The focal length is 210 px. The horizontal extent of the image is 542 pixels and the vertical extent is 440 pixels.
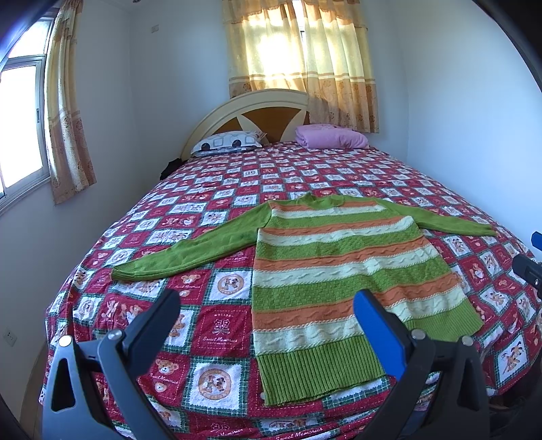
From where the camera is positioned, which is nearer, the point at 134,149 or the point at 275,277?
the point at 275,277

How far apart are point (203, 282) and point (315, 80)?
194.7 cm

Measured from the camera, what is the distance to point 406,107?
5.310 feet

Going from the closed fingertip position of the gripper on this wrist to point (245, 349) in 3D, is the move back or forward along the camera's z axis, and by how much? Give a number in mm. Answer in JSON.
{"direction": "forward", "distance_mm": 130}

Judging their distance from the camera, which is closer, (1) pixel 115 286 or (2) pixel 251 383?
(2) pixel 251 383

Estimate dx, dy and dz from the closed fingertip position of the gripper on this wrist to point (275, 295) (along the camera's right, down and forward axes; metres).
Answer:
(0.017, 0.071, 0.198)

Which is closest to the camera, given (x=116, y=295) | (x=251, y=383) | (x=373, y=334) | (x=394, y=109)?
(x=373, y=334)

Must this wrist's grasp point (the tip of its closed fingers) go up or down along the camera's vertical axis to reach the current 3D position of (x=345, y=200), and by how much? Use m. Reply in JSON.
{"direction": "up", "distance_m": 0.133}

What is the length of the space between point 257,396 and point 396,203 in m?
0.662

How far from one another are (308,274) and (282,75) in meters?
1.930

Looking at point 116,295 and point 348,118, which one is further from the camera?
point 348,118

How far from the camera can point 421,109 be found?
56.16 inches

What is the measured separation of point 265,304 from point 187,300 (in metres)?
0.142

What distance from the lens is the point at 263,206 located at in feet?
1.996

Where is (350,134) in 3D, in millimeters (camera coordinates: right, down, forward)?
(664, -750, 1384)

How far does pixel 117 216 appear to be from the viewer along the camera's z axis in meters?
1.445

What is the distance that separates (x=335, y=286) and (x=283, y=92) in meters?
1.850

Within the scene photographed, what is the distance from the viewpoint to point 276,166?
106.1cm

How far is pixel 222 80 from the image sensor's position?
1.573 m

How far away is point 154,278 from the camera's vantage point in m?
0.391

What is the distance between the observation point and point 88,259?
454 millimetres

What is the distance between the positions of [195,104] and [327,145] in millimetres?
1322

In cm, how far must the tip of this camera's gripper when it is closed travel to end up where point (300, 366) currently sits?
17.7

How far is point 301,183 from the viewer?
799 mm

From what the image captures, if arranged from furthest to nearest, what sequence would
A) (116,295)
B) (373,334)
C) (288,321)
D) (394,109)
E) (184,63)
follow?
(394,109) > (184,63) > (116,295) > (288,321) > (373,334)

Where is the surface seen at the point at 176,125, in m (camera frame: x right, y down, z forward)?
(-0.888, -1.070, 1.765)

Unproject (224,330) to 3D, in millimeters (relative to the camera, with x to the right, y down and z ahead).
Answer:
(-62, 150, 287)
